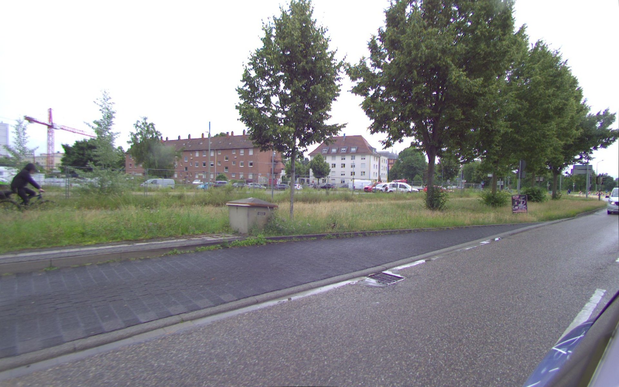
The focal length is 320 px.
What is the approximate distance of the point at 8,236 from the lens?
6.44m

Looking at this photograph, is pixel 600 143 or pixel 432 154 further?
pixel 600 143

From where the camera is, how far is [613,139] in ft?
109

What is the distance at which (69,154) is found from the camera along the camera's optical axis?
232ft

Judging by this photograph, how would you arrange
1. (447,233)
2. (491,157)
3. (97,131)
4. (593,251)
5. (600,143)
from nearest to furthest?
(593,251)
(447,233)
(97,131)
(491,157)
(600,143)

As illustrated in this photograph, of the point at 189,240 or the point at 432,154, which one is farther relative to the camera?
the point at 432,154

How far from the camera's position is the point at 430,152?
17441mm

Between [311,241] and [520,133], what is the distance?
1899 centimetres

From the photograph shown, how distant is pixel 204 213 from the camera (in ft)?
33.7

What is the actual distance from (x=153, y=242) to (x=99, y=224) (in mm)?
2106

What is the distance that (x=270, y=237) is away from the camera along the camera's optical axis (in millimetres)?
8002

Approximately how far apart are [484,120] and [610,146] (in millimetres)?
26744

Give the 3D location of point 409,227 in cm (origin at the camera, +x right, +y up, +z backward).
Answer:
(349, -123, -1075)

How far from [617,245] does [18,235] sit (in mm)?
14619

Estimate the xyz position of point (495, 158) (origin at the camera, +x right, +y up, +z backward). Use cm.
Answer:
(1291, 203, -2172)

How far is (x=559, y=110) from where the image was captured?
68.8 feet

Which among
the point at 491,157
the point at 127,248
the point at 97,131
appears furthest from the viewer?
the point at 491,157

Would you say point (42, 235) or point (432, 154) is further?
point (432, 154)

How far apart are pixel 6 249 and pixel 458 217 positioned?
14980 millimetres

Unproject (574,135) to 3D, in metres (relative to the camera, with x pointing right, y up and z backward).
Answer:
(24.31, 4.69, -28.95)

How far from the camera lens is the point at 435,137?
17.3 meters

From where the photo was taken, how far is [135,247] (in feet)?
20.5

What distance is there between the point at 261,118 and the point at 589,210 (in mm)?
24933
